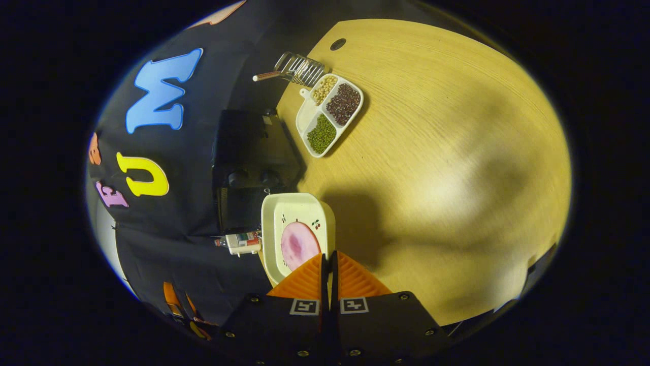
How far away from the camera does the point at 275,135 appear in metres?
0.348

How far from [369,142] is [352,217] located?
126 millimetres

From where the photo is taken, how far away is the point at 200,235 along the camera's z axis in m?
0.773

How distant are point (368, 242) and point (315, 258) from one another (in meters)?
0.116

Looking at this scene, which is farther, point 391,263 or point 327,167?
point 327,167

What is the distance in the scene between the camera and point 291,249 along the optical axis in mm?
199

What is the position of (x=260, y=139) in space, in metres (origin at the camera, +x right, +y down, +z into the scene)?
(-0.138, -0.114, 0.313)

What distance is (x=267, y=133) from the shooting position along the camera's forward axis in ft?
1.118

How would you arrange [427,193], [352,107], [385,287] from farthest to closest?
1. [352,107]
2. [427,193]
3. [385,287]

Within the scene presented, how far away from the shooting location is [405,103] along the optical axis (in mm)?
159

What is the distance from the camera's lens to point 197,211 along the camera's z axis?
702 millimetres

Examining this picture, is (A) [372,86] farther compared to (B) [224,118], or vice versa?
(B) [224,118]

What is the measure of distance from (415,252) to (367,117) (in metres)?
0.211

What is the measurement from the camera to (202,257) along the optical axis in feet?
2.787

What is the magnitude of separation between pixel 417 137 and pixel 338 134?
0.378 ft

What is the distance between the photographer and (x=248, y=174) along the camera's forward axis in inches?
10.63

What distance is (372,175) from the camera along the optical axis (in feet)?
0.683

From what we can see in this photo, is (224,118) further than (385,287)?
Yes

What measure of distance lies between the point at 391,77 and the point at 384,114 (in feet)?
0.232

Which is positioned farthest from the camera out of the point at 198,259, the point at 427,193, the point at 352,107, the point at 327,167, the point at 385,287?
the point at 198,259

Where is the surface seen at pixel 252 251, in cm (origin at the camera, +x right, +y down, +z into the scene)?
(-31.8, 31.7, 60.3)

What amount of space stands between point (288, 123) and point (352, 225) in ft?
1.114

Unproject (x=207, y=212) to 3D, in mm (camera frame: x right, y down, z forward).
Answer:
(-677, 169, 747)
